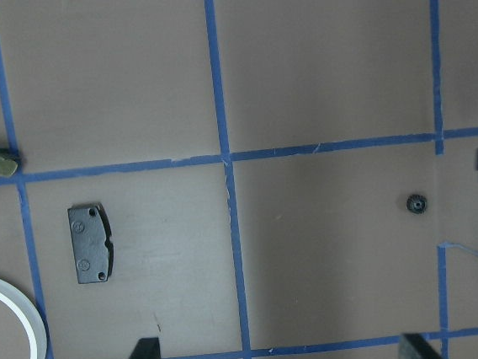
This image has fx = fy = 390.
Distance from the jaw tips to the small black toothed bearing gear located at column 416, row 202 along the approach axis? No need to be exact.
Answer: Close to 0.29 meters.
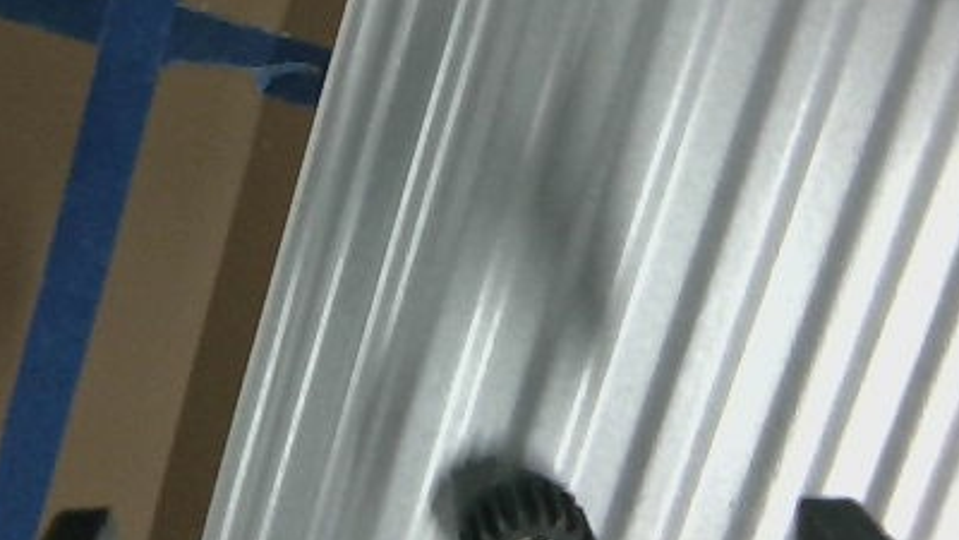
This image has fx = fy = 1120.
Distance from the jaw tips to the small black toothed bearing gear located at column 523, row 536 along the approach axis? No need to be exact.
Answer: Close to 0.01 meters.
